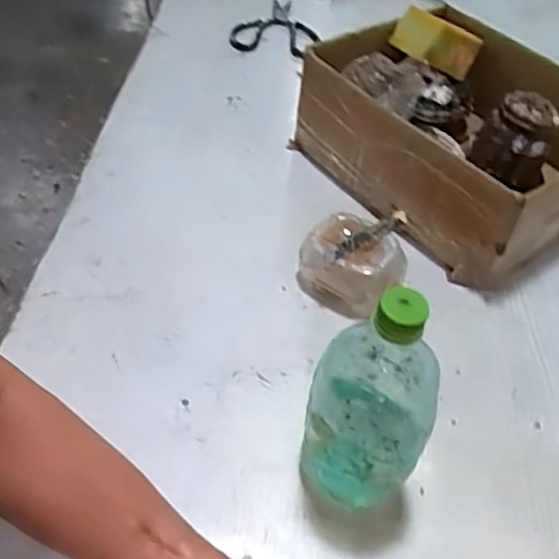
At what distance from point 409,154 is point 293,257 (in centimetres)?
16.0

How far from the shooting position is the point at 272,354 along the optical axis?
59.3 cm

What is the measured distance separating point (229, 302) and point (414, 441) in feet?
0.858

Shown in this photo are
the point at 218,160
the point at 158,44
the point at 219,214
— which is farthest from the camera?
the point at 158,44

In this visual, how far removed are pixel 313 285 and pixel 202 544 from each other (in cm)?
30.7

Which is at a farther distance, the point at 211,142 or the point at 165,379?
the point at 211,142

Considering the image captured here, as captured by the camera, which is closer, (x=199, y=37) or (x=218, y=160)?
(x=218, y=160)

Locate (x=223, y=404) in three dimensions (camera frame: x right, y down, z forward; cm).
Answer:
(-4.9, 10.9, 55.8)

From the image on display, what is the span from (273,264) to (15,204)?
165.1 cm

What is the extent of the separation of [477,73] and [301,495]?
591mm

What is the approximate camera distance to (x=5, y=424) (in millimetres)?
370

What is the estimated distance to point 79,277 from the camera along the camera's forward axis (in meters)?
0.645

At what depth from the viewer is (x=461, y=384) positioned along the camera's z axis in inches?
23.30

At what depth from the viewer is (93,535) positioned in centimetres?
37.4

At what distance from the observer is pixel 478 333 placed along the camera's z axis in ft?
2.054

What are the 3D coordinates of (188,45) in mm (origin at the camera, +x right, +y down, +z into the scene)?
(-143, -367, 1005)

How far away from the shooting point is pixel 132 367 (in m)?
0.575

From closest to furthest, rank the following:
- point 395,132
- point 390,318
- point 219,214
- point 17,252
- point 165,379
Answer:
1. point 390,318
2. point 165,379
3. point 395,132
4. point 219,214
5. point 17,252

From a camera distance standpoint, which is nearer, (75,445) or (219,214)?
(75,445)

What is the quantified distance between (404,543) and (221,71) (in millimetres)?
717

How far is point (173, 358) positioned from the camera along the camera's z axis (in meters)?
0.585

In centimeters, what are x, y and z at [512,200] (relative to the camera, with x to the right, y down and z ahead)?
(21.1, -7.2, 57.7)

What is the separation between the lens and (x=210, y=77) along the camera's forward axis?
94.3cm
